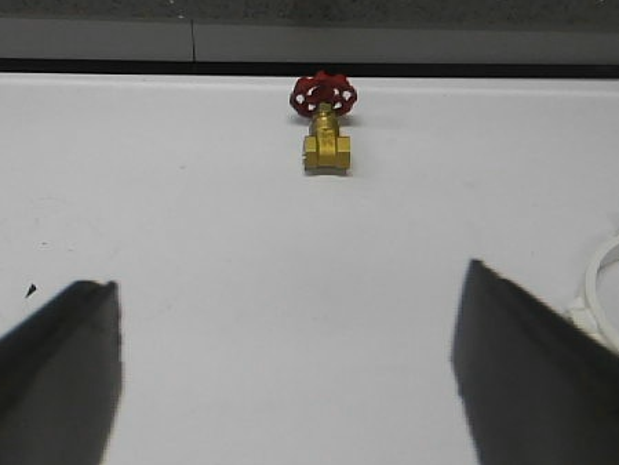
> How much is the distance from the surface at (95, 100) to the surface at (461, 184) in cm?
29.9 cm
> Please tell me the depth of the surface at (79, 88) as seen from the camera. Measure in cm.
55.2 cm
> Which is farther from the spot the photo was taken from, the surface at (426, 4) or the surface at (326, 359)?
the surface at (426, 4)
> please estimate depth for the surface at (461, 184)
Measure in cm.
49.6 cm
> which one is more distant the surface at (95, 100) or the surface at (93, 420)
the surface at (95, 100)
> Give me the depth of the surface at (370, 117). Measure in cm.
54.5 cm
> Tell me how far it is between the surface at (326, 359) and the surface at (426, 4). Measure in cm.
29.5 cm
> How much distance lies between the surface at (93, 420) and the surface at (370, 117), point to point in cm?
46.7 cm
